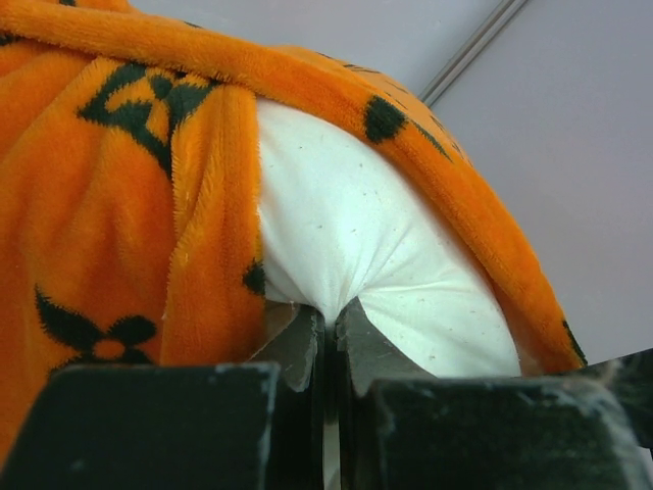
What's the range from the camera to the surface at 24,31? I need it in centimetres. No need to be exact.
About 13 cm
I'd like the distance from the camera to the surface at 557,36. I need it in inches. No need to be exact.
About 27 in
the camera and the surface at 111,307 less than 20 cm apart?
Yep
